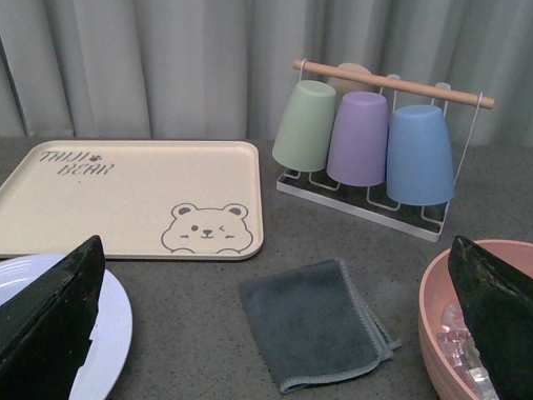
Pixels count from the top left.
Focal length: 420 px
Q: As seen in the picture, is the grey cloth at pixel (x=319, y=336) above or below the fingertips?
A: In the picture, the grey cloth at pixel (x=319, y=336) is below the fingertips.
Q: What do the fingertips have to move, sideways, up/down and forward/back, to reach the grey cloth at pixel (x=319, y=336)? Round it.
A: Head 7 centimetres right, 29 centimetres down and 19 centimetres forward.
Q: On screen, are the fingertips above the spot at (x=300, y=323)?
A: Yes.
